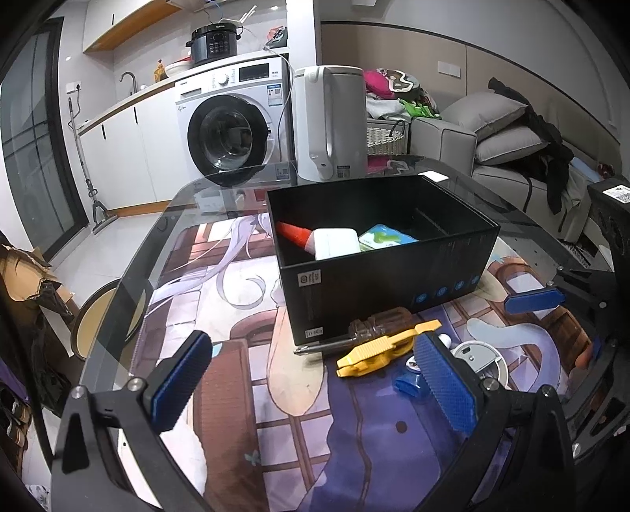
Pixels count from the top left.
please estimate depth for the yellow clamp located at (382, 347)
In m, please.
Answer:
0.14 m.
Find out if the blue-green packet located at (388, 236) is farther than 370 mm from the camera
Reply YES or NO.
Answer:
NO.
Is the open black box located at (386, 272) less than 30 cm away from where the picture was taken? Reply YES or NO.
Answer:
YES.
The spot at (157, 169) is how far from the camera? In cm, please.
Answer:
127 cm.
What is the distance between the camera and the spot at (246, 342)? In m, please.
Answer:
0.17 m.
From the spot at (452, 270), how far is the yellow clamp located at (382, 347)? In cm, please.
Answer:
8 cm.
